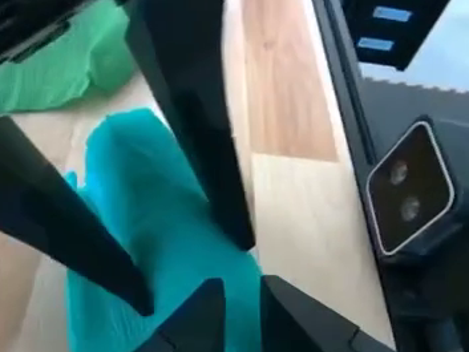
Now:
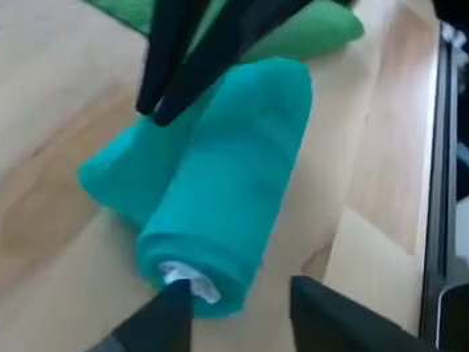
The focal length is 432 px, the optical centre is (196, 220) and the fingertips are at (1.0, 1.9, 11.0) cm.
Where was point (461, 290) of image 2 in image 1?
[378, 173]
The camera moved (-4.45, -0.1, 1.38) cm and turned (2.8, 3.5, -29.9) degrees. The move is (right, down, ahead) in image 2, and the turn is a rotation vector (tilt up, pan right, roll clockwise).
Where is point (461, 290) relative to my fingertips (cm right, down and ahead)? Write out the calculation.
Match in image 1: (378, 173)
Lens distortion: small
Corrected for the turn = (378, 173) rotated by (-2.8, -3.5, 29.9) degrees = (343, 282)
Parallax in x = 343 - 461 = -118 px
Pixels from centre = 343 - 196 = 147 px
Depth = (focal length * move right - pixels from centre * move ahead) / parallax = (432 * (-4.45) - 147 * 1.38) / (-118) = (-1922.4 - 202.86) / (-118) = -2125.26 / (-118) = 18.0 cm
Right of the camera ~ 11.2 cm
Down from the camera ~ 2.9 cm
From the fingertips = (right, down, depth) - fingertips = (11.2, 2.9, 18.0) - (1.0, 1.9, 11.0) = (10.2, 1.0, 7.0) cm
Would the fingertips close on that exact spot? no
